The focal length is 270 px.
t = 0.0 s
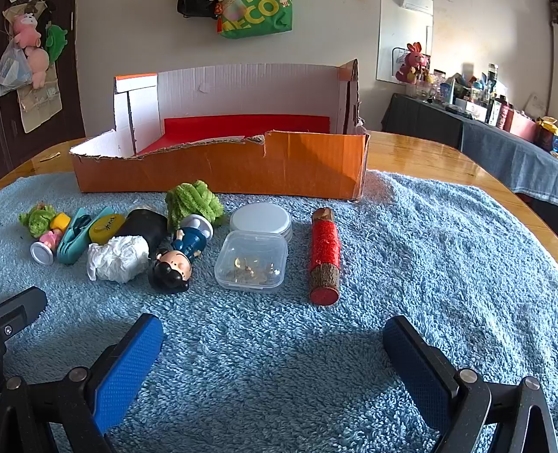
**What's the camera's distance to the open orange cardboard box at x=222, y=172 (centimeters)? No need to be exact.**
I'd say 20cm.

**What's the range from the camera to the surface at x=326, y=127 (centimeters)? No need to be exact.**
I'd say 36cm.

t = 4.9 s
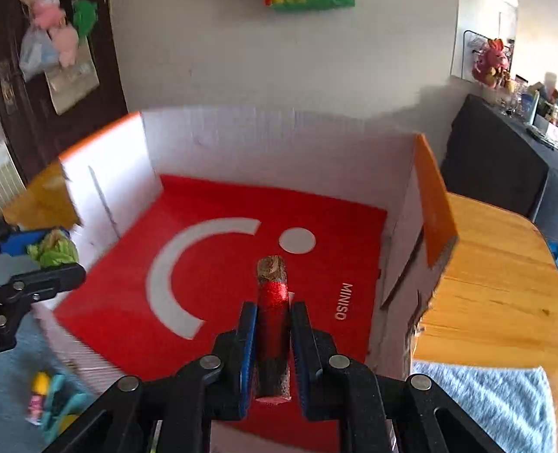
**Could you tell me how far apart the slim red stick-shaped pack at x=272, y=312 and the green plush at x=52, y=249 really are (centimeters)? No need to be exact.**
Roughly 15cm in a straight line.

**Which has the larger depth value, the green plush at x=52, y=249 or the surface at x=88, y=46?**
The surface at x=88, y=46, it's more distant.

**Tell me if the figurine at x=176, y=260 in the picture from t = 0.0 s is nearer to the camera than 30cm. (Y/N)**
Y.

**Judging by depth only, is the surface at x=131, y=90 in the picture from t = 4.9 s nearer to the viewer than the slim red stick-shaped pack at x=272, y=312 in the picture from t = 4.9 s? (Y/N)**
N.

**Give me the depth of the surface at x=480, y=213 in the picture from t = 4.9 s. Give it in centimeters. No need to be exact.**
Its depth is about 29cm.

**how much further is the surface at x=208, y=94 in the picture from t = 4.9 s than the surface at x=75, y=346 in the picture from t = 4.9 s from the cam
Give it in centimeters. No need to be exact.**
Approximately 108cm.

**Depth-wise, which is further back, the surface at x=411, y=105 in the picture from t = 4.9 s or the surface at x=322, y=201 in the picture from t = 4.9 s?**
The surface at x=411, y=105 in the picture from t = 4.9 s is further.

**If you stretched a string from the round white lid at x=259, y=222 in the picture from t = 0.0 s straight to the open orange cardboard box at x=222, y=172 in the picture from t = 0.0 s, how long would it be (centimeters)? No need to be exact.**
Around 6cm, point to point.

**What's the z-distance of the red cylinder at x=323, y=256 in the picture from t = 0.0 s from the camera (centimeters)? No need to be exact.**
I'd estimate 13cm.

